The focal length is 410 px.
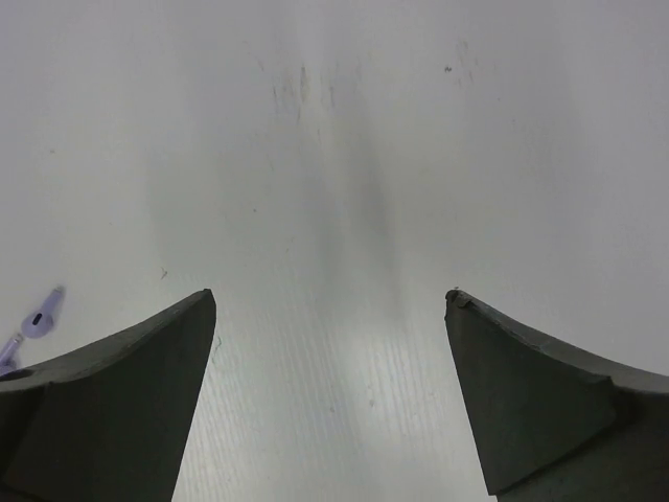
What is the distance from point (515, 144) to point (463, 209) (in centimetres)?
5.4

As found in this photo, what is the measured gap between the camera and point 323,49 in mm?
261

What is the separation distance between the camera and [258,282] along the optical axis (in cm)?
26.1

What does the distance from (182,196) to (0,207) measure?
4.61 inches

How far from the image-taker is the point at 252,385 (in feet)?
0.855

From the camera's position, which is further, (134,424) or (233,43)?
(233,43)

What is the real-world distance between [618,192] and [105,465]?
0.305 m

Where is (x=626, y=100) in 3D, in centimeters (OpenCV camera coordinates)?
(19.1, -9.9, 26.3)

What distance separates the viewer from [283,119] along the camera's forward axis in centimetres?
26.1

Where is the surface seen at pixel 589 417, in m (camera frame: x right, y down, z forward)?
(0.043, 0.028, 0.067)

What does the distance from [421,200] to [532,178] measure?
0.242 feet

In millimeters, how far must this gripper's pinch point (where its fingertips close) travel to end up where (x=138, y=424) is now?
75

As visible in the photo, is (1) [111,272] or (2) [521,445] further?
(1) [111,272]

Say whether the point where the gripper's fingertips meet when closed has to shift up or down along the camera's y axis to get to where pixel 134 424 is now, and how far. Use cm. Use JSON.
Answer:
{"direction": "down", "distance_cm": 2.1}

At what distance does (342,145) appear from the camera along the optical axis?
0.857 feet

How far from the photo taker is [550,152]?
263 millimetres

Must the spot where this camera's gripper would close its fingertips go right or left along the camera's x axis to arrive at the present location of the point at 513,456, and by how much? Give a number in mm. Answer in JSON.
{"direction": "right", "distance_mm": 44}

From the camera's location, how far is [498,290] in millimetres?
262

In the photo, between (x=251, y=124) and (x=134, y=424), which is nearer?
(x=134, y=424)

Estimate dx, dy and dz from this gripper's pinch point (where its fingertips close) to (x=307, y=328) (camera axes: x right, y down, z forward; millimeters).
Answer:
(-15, 32, 112)

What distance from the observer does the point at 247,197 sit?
26.1 centimetres

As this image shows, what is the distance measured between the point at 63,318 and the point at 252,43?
8.44 inches

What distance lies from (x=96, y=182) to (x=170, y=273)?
0.248 ft

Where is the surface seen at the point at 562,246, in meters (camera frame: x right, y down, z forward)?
(0.148, -0.004, 0.263)

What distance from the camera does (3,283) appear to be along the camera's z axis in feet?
0.849
